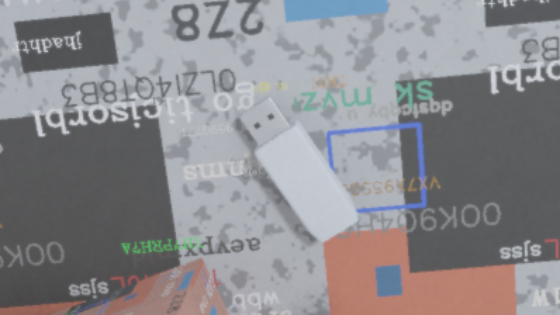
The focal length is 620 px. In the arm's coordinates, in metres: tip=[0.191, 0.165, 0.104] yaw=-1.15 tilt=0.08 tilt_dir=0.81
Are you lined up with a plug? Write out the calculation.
Plug: pixel (298, 170)
Going straight down, the gripper lands at: (310, 130)
Gap right in the image: about -0.003 m
Gap up in the image: about -0.011 m
Image right, in the arm's axes = (cos(yaw), sin(yaw)) = (cos(-1.15), sin(-1.15)) = (0.408, -0.913)
Image up, in the arm's axes = (-sin(yaw), cos(yaw)) = (0.913, 0.408)
Move = gap right * image right + gap up * image up = -0.003 * (0.408, -0.913) + (-0.011) * (0.913, 0.408) = (-0.011, -0.002) m
Goal = tip + move = (0.191, 0.165) + (-0.011, -0.002) = (0.180, 0.163) m
Distance to move = sqrt((-0.011)^2 + (-0.002)^2) = 0.011 m
Lined up (within 0.02 m)? 0.011 < 0.02, so yes
